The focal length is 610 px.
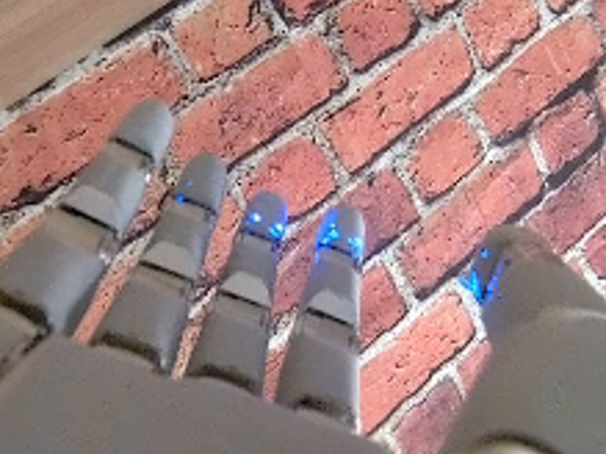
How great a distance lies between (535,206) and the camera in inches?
26.39

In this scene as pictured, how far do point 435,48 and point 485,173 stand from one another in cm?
12.9

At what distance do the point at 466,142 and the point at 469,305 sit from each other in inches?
6.11

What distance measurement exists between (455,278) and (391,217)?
93 mm

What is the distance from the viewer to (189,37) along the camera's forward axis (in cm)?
54.3

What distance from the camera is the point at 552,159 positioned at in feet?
2.22

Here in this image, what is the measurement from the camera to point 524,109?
0.67m

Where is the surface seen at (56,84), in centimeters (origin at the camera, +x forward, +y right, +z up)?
(50.7, -20.6, 11.0)

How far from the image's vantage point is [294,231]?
1.880 feet

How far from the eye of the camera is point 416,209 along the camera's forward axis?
61.8cm

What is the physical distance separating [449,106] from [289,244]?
8.44 inches

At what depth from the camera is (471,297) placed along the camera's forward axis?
64.3 centimetres

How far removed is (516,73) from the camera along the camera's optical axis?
0.66 meters

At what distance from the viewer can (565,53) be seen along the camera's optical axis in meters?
0.69

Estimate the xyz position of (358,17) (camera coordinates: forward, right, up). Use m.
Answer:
(0.599, 0.053, 0.186)

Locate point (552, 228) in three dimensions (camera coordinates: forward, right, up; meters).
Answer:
(0.678, 0.269, -0.002)
